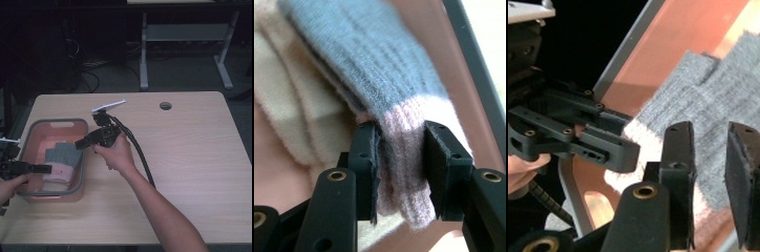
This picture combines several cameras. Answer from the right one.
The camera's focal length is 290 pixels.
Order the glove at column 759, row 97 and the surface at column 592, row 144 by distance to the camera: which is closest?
The glove at column 759, row 97
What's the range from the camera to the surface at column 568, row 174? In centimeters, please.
27.5 centimeters
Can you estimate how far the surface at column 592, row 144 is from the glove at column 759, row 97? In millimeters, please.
112 millimeters
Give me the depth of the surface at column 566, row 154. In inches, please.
8.4 inches
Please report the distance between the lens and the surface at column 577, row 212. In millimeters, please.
248 millimeters
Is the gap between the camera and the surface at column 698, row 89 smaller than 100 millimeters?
No
